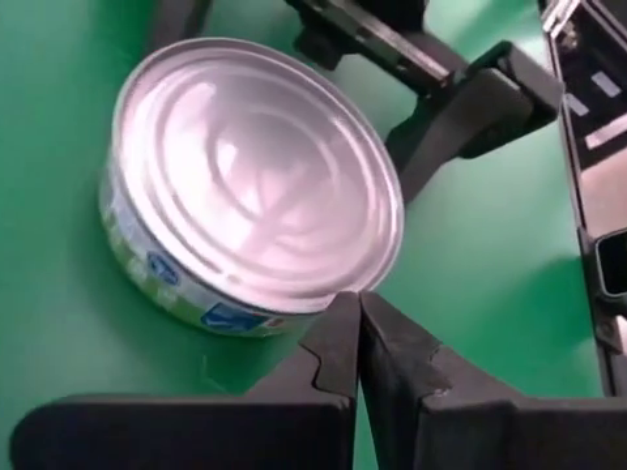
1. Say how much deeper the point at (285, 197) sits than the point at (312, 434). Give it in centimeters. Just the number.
8.5
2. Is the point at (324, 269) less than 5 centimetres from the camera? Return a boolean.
False
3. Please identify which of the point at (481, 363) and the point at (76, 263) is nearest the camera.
point at (76, 263)
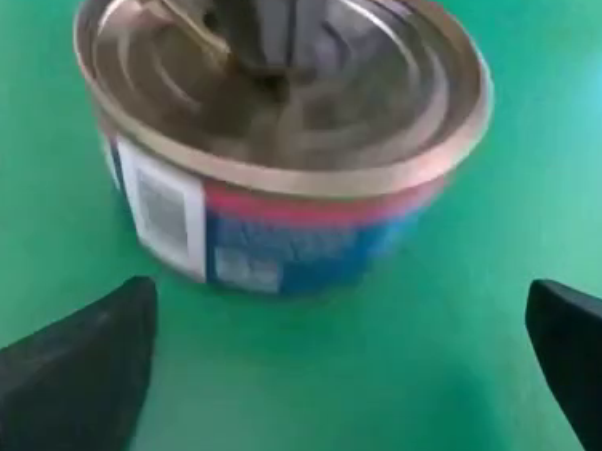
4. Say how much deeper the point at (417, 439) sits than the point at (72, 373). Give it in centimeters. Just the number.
3.7
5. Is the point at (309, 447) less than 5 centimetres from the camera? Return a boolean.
False
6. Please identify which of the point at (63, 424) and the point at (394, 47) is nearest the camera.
point at (63, 424)
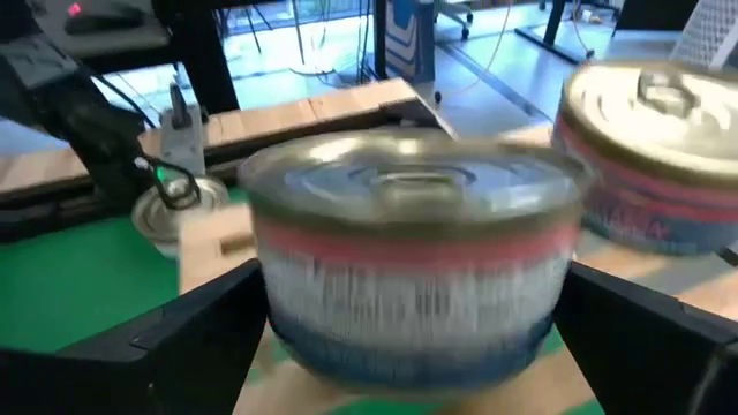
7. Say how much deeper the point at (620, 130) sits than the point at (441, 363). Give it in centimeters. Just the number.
5.7
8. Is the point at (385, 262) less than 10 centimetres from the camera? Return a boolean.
True
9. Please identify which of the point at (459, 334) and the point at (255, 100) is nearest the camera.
point at (459, 334)
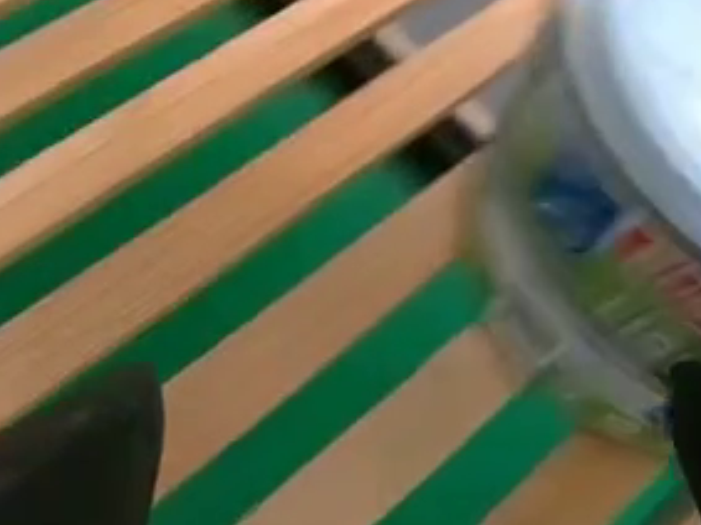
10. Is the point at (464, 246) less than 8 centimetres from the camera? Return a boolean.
False
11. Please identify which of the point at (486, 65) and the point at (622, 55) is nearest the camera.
point at (622, 55)
